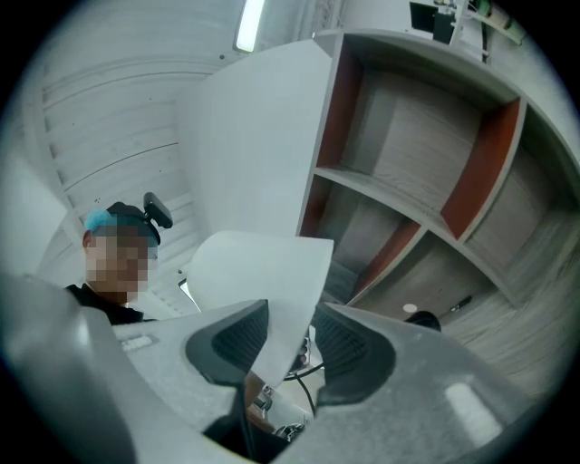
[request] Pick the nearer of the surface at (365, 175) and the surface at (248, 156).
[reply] surface at (365, 175)
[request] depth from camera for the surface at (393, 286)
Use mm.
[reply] 373
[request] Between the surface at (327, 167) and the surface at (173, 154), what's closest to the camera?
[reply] surface at (327, 167)
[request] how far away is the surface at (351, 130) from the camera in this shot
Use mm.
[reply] 267
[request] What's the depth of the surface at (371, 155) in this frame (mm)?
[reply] 269
